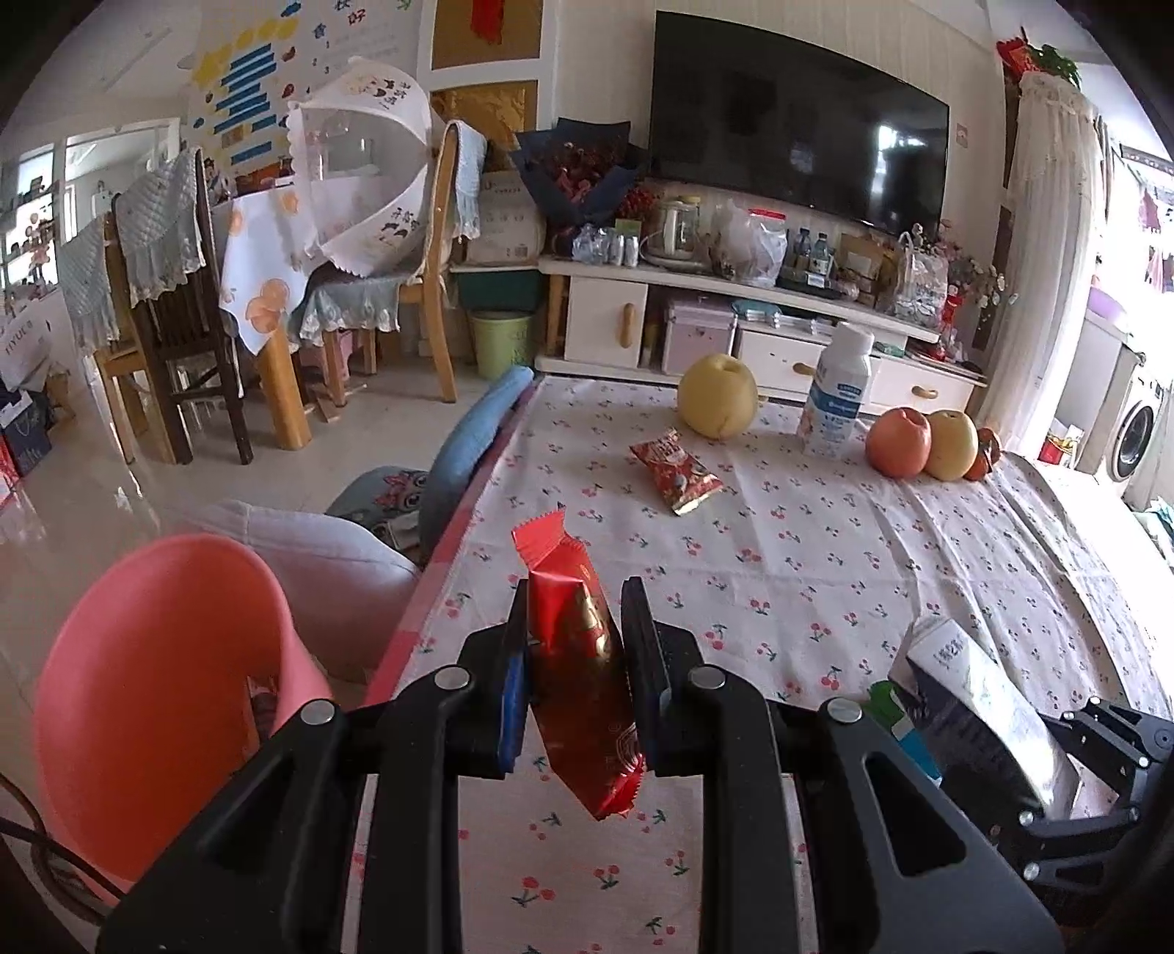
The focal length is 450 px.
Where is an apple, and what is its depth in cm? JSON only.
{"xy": [715, 392], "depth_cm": 39.1}
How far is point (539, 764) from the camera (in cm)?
17.5
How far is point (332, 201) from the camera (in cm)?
92.3
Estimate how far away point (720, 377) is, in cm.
38.9
